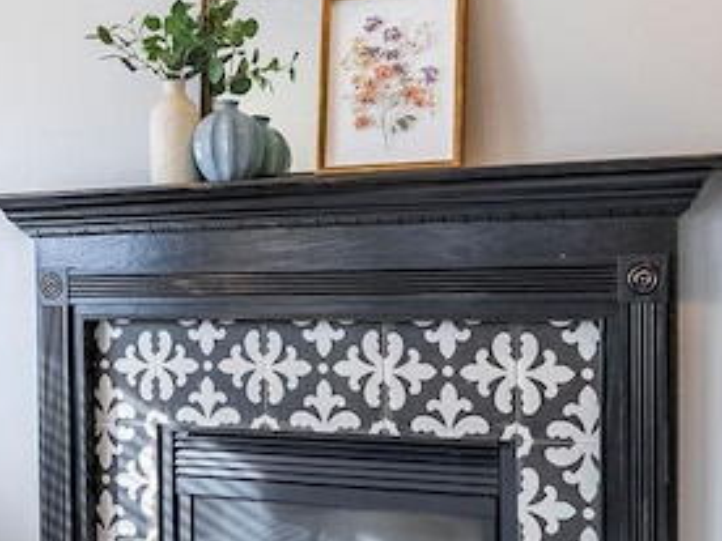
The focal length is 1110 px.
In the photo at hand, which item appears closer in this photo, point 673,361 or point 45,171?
point 673,361

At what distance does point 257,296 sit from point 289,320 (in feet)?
0.31

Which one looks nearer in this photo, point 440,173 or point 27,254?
point 440,173

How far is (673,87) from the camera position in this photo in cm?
242

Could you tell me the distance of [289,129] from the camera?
8.94ft

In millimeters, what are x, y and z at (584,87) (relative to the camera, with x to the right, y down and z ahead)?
(489, -402, 2485)

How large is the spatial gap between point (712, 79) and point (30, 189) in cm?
176

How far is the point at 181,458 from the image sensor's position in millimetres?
2797

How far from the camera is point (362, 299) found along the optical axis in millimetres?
2580

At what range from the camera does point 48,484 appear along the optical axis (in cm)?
288

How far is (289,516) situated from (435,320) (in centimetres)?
63

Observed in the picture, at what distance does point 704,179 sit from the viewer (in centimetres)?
226

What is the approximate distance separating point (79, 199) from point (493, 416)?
1144 millimetres

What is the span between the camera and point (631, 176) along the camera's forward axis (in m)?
2.29

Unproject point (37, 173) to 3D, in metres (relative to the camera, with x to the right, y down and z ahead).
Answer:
(-0.88, -0.26, 2.98)

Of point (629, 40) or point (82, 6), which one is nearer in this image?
point (629, 40)

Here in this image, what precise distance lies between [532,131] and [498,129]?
8 centimetres

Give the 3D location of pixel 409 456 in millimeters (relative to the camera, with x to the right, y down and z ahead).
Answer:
(112, 437, 2595)

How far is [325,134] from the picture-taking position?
2.65 meters

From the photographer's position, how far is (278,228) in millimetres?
2632

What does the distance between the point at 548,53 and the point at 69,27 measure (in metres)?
1.29
